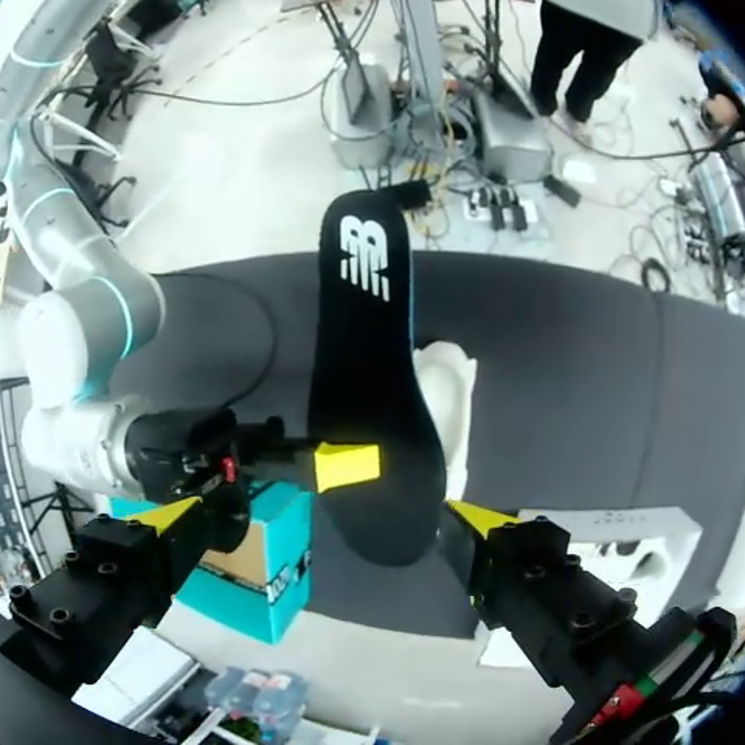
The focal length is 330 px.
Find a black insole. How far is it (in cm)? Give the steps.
Location: (367, 399)
Edge pixels: (311, 389), (413, 373)
Size in pixels = sqrt((413 - 311)^2 + (389 - 373)^2) = 103 px
Actual size: about 6.5 cm
Depth = focal length * actual size / size in pixels = 330 * 6.5 / 103 = 20.8 cm
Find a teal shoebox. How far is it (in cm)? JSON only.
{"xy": [253, 589], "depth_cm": 59.2}
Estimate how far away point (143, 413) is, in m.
0.244
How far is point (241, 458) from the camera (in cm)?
20.5
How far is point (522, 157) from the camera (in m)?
0.751
